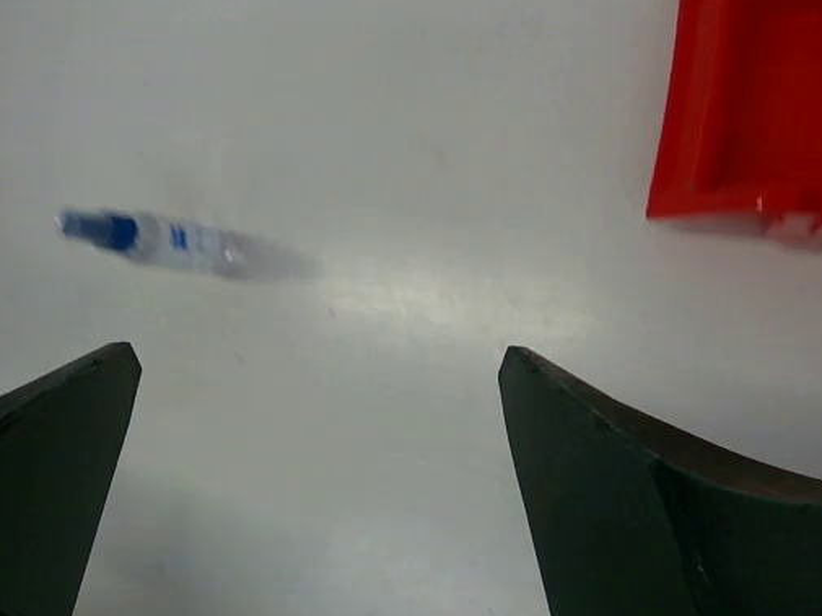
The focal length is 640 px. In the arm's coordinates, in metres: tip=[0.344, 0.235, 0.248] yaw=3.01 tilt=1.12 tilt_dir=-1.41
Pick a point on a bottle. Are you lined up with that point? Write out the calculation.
Bottle: at (142, 237)
Going straight down, the gripper lands at: (546, 375)
Error right in the image ≈ -0.198 m
Error up in the image ≈ 0.078 m
Image right, in the arm's axes = (cos(yaw), sin(yaw)) = (cos(3.01), sin(3.01)) = (-0.991, 0.131)
Image up, in the arm's axes = (-sin(yaw), cos(yaw)) = (-0.131, -0.991)
Move = error right × image right + error up × image up = -0.198 × (-0.991, 0.131) + 0.078 × (-0.131, -0.991) = (0.186, -0.103) m
New position = tip + move = (0.344, 0.235) + (0.186, -0.103) = (0.530, 0.132) m
Length of the move = √(0.186² + (-0.103)²) = 0.213 m
Lined up (within 0.02 m)? 0.213 ≥ 0.02, so no
